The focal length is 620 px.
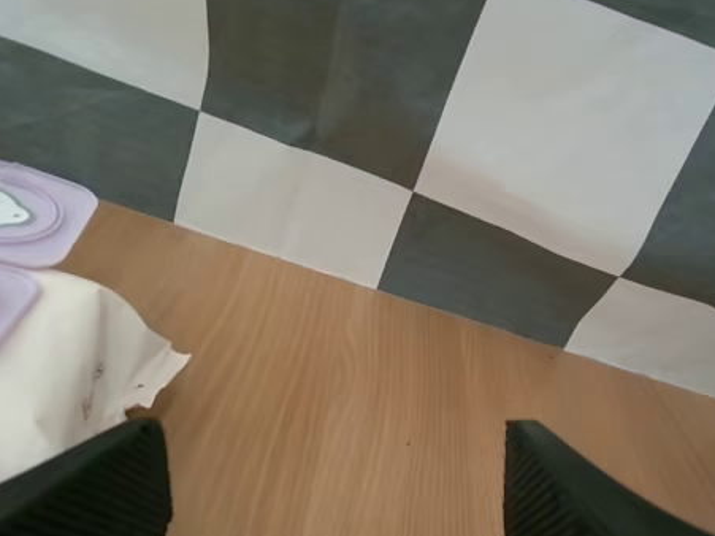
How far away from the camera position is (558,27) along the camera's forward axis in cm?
34.3

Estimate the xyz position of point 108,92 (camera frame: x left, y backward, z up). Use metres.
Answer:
(0.168, -0.430, 0.119)

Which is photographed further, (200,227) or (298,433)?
(200,227)

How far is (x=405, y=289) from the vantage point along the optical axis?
469 millimetres

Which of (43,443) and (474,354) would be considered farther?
(474,354)

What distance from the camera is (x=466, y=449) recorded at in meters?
0.348

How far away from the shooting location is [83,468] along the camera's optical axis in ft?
0.299

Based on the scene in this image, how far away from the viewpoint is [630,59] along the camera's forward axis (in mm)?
350

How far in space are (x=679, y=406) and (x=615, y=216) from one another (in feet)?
0.567

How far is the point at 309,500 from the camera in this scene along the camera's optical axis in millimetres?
287

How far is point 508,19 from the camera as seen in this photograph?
0.343 m

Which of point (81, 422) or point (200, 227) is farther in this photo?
point (200, 227)

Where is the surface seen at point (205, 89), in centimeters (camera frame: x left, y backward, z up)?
(10.1, -42.1, 11.9)

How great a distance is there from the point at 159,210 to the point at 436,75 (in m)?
0.223

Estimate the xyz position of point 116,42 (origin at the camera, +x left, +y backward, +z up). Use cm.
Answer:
(15.6, -41.3, 14.7)

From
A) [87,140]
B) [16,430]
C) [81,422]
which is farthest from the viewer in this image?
[87,140]

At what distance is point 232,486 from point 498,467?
15.1 centimetres

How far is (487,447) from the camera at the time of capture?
355mm

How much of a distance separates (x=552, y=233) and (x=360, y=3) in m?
0.195

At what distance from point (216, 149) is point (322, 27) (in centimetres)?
12.1

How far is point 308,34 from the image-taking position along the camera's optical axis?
370 millimetres

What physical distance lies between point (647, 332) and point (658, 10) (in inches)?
9.21

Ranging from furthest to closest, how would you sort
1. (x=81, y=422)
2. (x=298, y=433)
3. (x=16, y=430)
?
(x=298, y=433), (x=81, y=422), (x=16, y=430)
